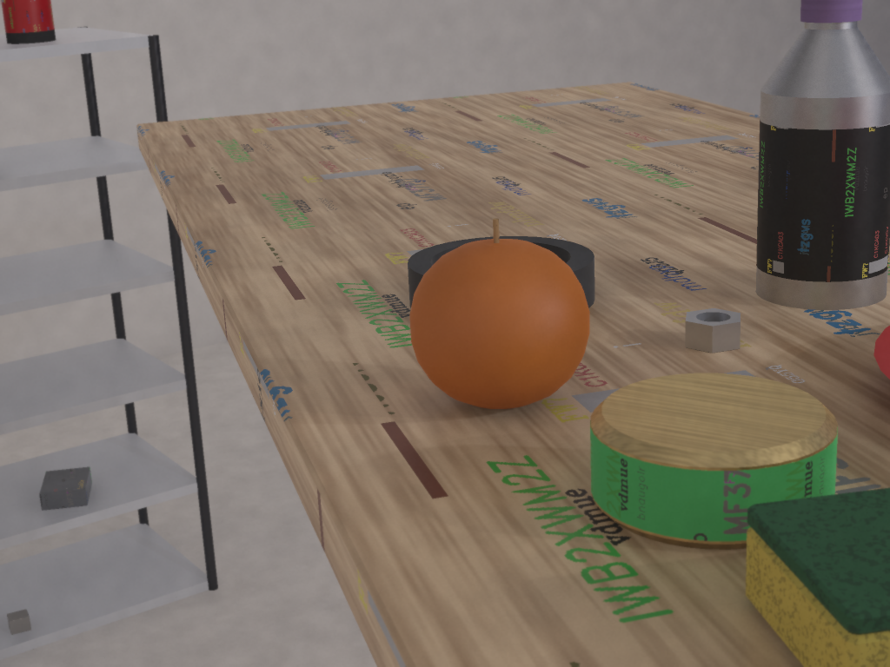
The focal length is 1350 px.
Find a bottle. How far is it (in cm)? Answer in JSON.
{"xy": [825, 168], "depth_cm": 67.6}
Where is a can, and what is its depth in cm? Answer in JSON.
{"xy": [707, 455], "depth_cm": 43.7}
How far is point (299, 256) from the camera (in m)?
0.859
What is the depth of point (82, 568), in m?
2.193
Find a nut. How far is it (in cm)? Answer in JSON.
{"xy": [713, 330], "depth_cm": 63.6}
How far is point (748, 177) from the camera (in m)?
1.032
